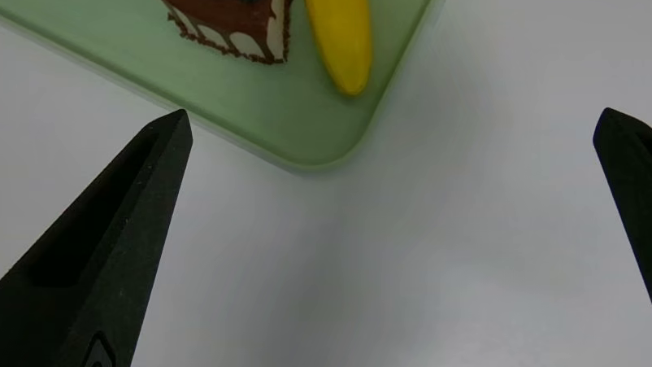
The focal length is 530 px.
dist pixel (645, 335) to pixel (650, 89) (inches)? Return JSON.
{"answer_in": 5}

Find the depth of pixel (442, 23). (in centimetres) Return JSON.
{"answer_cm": 30}

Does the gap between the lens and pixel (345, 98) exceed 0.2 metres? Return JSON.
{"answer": true}

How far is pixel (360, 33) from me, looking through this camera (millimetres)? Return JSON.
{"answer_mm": 272}

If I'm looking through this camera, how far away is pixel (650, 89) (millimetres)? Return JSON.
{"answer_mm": 281}

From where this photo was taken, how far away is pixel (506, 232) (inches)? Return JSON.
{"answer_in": 11}

